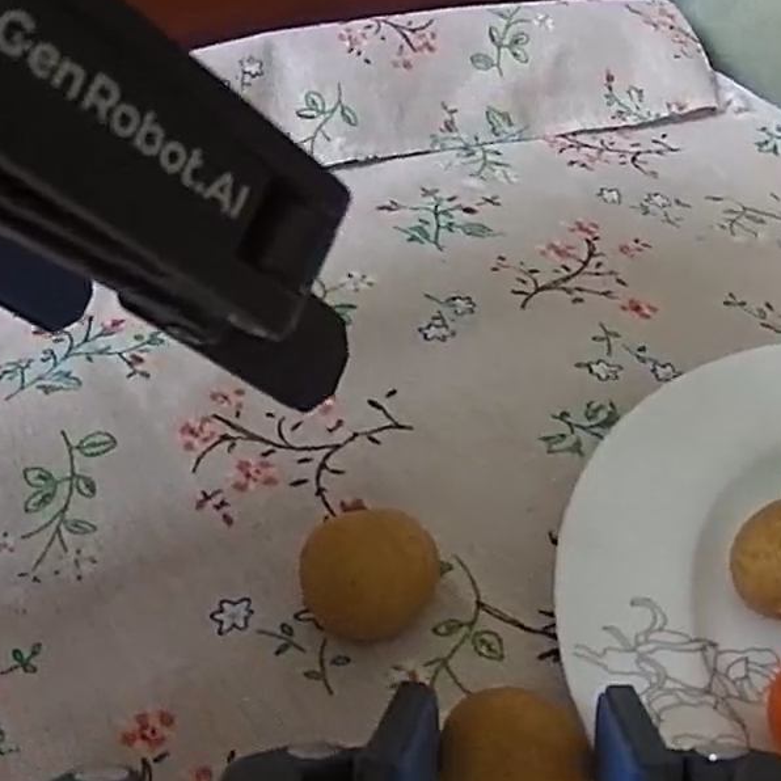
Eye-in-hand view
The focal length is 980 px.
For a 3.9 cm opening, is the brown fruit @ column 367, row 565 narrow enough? Yes
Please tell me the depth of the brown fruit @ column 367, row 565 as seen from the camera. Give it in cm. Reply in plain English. The range from the camera to the brown fruit @ column 367, row 565 is 19.0 cm.
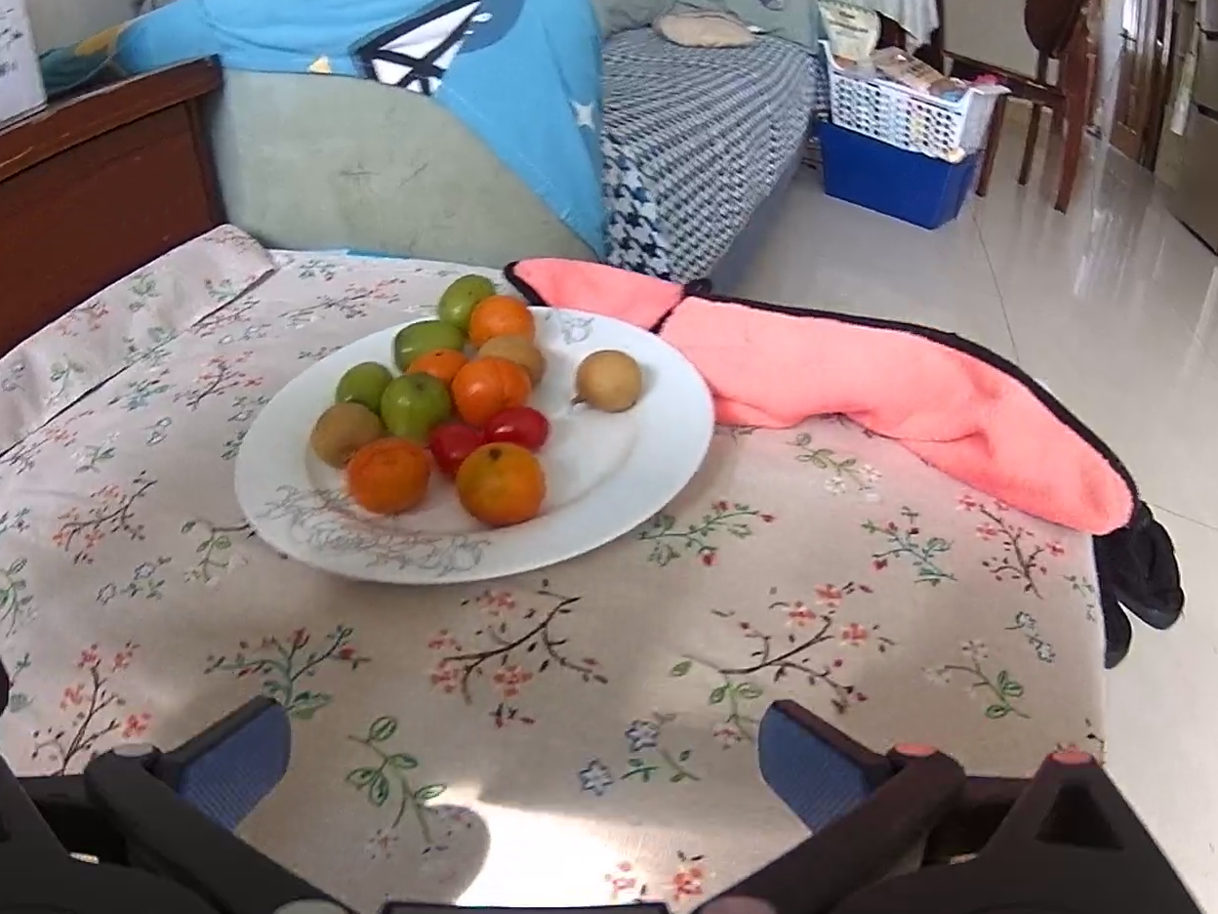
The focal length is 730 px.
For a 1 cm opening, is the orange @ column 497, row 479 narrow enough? No
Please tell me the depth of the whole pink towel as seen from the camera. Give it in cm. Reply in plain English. The range from the camera to the whole pink towel is 27.2 cm.
